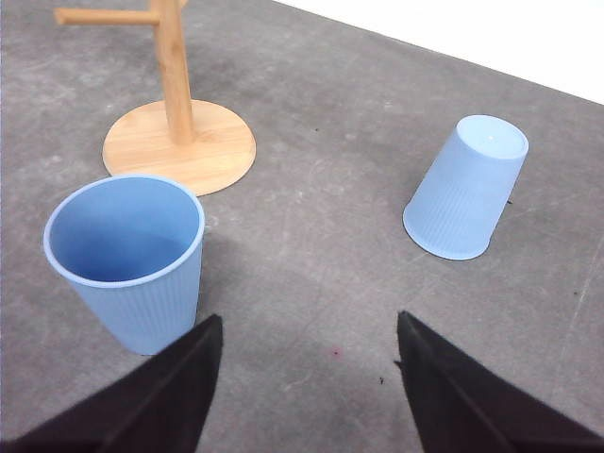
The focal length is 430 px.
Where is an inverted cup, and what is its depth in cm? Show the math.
Pixel: (468, 187)
Edges: (432, 254), (500, 119)
Span in pixels = sqrt((500 - 432)**2 + (254 - 119)**2) = 151 px
Real span ~ 12.7 cm
Distance = focal length * real span / span in pixels = 430 * 12.7 / 151 = 36.2 cm
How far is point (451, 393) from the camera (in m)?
0.09
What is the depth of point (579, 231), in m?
0.43
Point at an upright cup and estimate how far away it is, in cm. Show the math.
Pixel: (127, 260)
Edges: (83, 187), (196, 312)
Span in pixels = sqrt((196 - 83)**2 + (312 - 187)**2) = 169 px
Real span ~ 10.8 cm
Distance = focal length * real span / span in pixels = 430 * 10.8 / 169 = 27.5 cm
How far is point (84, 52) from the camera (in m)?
0.55
